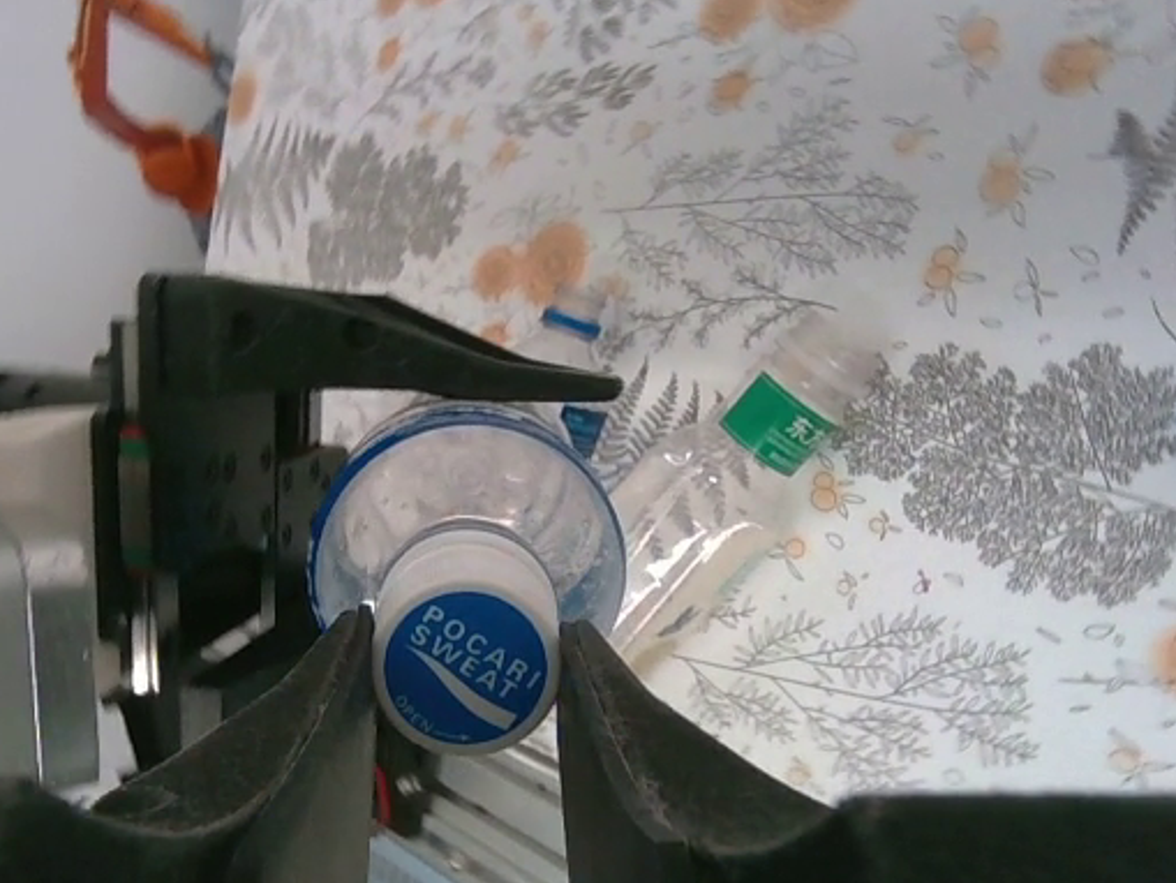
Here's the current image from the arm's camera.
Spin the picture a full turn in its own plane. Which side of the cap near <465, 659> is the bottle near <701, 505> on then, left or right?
Right
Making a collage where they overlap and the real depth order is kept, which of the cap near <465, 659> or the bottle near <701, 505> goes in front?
The cap
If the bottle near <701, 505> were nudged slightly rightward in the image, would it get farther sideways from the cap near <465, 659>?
Yes
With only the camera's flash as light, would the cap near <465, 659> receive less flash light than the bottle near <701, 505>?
No
